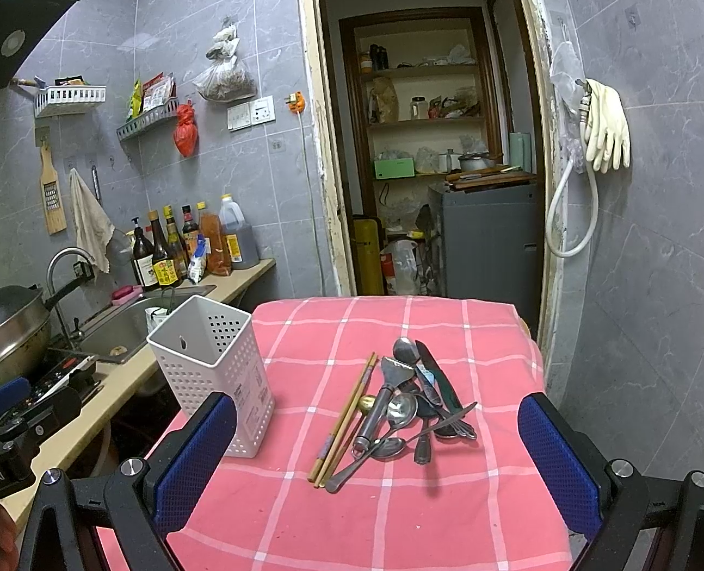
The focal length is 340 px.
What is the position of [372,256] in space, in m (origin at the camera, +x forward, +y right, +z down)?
(1.973, 0.119, -0.170)

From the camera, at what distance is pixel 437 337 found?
53.2 centimetres

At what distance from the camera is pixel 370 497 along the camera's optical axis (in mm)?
281

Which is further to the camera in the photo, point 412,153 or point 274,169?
point 412,153

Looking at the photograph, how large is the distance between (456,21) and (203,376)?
2430 millimetres

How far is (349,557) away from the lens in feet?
0.721

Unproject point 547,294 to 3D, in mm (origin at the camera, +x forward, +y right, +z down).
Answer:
(1015, 671, 26)

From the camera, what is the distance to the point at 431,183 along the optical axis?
2.168m

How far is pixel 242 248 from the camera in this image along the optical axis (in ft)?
3.431

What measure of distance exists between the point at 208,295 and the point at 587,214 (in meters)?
1.156

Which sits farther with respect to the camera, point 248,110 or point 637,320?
point 248,110

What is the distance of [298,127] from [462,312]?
0.753 metres

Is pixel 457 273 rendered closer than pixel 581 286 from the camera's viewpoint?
No

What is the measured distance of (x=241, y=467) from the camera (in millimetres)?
332

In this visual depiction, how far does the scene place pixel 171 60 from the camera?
0.919 metres

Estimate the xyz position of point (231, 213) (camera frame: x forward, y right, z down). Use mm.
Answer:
(1024, -392, -234)

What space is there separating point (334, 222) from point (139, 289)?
740mm

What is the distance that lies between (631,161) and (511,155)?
1.009m

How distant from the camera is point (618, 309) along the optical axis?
0.706 metres

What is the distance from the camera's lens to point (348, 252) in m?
1.126

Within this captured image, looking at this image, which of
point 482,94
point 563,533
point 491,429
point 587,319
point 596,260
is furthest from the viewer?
point 482,94

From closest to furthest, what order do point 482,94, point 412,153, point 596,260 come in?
point 596,260 → point 482,94 → point 412,153

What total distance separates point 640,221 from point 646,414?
470 mm
